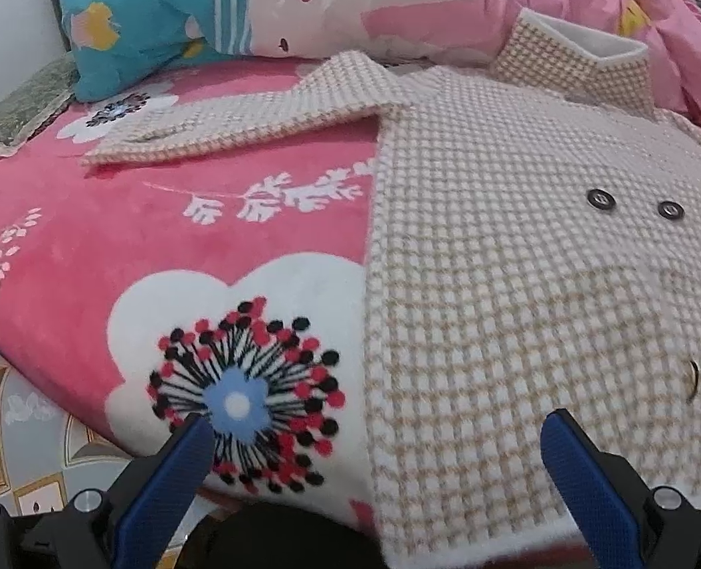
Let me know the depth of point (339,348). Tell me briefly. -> I'd estimate 24cm.
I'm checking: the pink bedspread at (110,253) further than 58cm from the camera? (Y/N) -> N
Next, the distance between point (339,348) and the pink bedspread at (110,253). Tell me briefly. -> That's roughly 23cm.
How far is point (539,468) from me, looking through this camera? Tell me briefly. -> I'd estimate 19cm.
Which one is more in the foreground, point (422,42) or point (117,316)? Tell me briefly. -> I'd say point (117,316).
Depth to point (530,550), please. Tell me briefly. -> 18cm, roughly.
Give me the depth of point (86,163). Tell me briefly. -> Point (86,163) sits about 42cm away.
